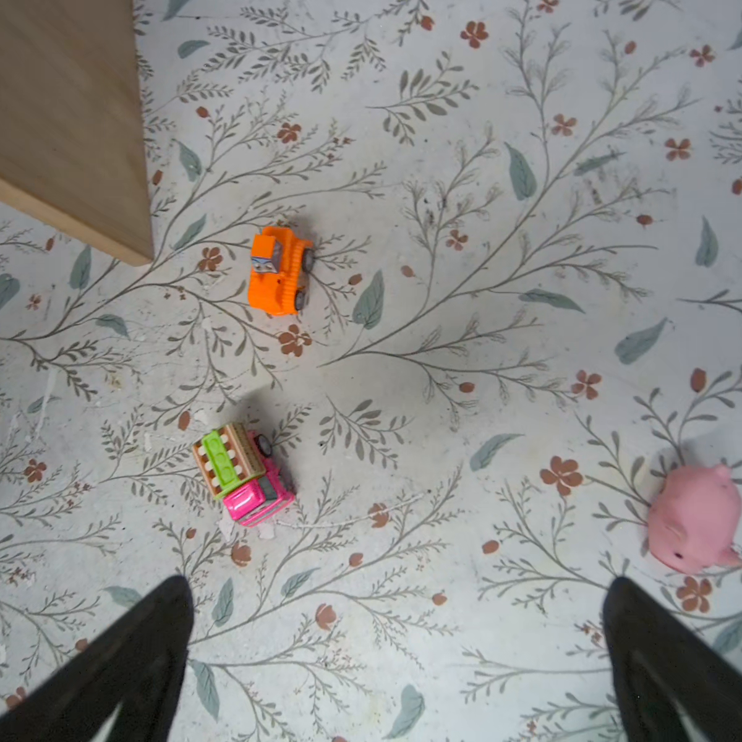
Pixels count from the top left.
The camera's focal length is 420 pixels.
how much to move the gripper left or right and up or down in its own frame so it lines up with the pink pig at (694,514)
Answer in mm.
In the tool frame, pointing the fingers straight at the pink pig at (694,514) calls for a shift of 131 millimetres to the right and 50 millimetres down.
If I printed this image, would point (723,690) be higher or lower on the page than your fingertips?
Point (723,690) is lower in the image.
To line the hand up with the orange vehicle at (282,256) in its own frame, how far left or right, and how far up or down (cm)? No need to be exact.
Move the gripper 6 centimetres to the left and 3 centimetres up.
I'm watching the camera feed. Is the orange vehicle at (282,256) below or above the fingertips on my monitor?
The orange vehicle at (282,256) appears above the fingertips in the picture.
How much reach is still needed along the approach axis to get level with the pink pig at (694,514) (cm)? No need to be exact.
7 centimetres ahead.
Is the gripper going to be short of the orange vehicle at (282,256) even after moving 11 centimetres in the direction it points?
Yep
